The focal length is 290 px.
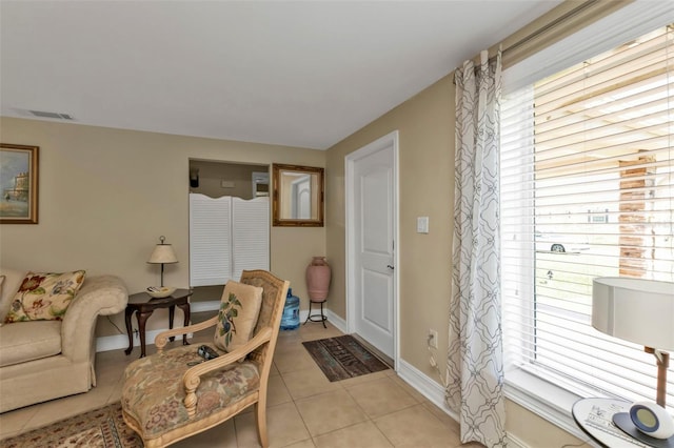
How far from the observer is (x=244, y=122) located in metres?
3.03

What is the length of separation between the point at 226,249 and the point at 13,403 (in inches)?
81.1

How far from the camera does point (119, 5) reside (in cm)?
142

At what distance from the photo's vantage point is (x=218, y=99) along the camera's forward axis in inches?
97.7

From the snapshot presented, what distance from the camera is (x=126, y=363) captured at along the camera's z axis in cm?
281

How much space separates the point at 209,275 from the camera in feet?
11.7

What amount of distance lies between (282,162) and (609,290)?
3.49 meters

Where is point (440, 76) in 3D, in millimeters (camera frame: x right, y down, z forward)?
(742, -1059, 2096)

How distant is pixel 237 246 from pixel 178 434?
2425mm

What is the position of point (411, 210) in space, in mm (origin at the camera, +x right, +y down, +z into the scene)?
(619, -110, 2443)

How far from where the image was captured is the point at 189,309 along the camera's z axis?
303cm

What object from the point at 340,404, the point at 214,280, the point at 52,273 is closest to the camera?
the point at 340,404

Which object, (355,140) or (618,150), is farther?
(355,140)

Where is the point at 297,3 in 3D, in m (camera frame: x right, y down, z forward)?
(-0.19, -1.06, 1.41)

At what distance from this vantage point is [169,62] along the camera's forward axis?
6.31 feet

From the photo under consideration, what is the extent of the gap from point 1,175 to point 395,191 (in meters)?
3.74

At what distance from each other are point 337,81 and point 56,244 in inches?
126

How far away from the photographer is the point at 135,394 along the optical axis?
60.5 inches

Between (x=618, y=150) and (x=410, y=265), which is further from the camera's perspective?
(x=410, y=265)

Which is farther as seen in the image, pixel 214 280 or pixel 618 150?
pixel 214 280

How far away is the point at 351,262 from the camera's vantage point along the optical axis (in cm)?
349

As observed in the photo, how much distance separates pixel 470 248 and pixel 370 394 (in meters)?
1.40

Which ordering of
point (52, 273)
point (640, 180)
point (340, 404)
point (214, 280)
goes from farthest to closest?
point (214, 280)
point (52, 273)
point (340, 404)
point (640, 180)
